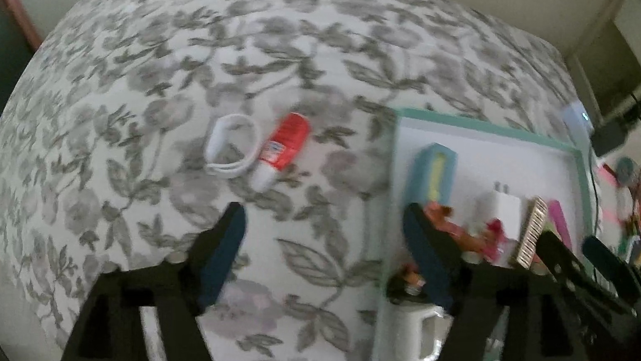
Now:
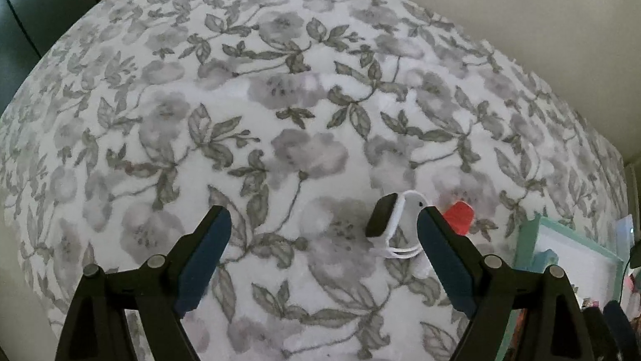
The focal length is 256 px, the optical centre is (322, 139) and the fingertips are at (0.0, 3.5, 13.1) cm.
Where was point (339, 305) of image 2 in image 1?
[197, 227]
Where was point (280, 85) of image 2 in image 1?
[148, 71]
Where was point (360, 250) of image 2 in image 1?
[206, 177]
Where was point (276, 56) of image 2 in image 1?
[148, 51]
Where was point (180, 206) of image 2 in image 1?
[93, 180]
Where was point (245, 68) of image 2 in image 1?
[128, 69]
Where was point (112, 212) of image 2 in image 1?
[58, 205]
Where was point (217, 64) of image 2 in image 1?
[110, 73]
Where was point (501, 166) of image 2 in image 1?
[355, 74]
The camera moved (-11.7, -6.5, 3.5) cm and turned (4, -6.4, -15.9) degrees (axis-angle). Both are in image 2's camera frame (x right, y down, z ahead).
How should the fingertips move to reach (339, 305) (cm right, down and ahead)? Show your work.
In image 1: (197, 227)
Lens distortion: too large to triangulate
Estimated depth ≈ 16.3 cm
Right of the camera ≈ 1.3 cm
Down from the camera ≈ 12.4 cm
From the fingertips = (right, down, depth) - fingertips = (1.3, 12.4, 16.3) - (0.0, 3.5, 13.1) = (1.3, 8.9, 3.2) cm
Between the fingers? no
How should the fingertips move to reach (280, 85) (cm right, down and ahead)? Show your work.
In image 1: (148, 71)
Lens distortion: too large to triangulate
Estimated depth ≈ 24.7 cm
Right of the camera = (x - centre x) * depth / focal length = (280 - 322) * 24.7 / 256 = -4.1 cm
Down from the camera = (y - centre y) * depth / focal length = (85 - 139) * 24.7 / 256 = -5.2 cm
From the fingertips = (right, down, depth) - fingertips = (-4.1, -5.2, 24.7) - (0.0, 3.5, 13.1) = (-4.1, -8.7, 11.6) cm
Between the fingers? no
